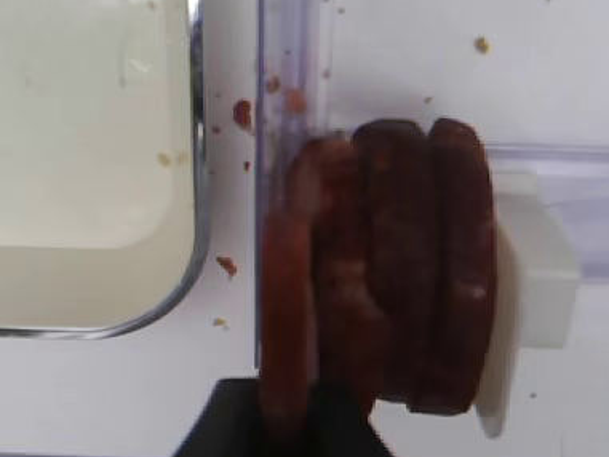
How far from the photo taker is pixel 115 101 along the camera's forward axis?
0.18 metres

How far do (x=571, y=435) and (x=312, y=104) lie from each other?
0.401 feet

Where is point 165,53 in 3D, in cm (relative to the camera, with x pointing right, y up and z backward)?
(-3.1, 3.9, -17.2)

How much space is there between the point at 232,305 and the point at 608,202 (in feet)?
0.32

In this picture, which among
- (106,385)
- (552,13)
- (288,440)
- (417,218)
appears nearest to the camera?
(288,440)

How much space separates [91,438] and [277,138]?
0.11 m

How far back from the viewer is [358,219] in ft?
0.45

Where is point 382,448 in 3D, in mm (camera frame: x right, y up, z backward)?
(10, -27, -96)

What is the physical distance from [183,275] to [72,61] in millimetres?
54

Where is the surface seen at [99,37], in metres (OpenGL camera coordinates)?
(-0.045, 0.042, -0.170)

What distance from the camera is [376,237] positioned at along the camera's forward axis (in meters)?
0.14

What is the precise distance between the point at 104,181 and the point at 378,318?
0.08 meters

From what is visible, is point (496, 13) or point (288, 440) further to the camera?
point (496, 13)

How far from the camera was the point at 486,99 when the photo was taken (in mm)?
179

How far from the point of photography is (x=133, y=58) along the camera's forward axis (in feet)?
0.57

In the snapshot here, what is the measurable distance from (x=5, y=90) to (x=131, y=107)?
0.093ft

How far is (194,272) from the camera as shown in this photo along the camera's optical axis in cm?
17.1

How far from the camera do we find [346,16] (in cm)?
17.0

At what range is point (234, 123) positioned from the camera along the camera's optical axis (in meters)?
0.18

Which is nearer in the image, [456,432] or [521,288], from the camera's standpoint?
[521,288]

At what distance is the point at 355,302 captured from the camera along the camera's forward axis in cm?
13.5

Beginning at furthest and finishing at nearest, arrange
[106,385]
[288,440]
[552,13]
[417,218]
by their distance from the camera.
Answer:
[106,385]
[552,13]
[417,218]
[288,440]

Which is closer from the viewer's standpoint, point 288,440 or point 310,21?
point 288,440
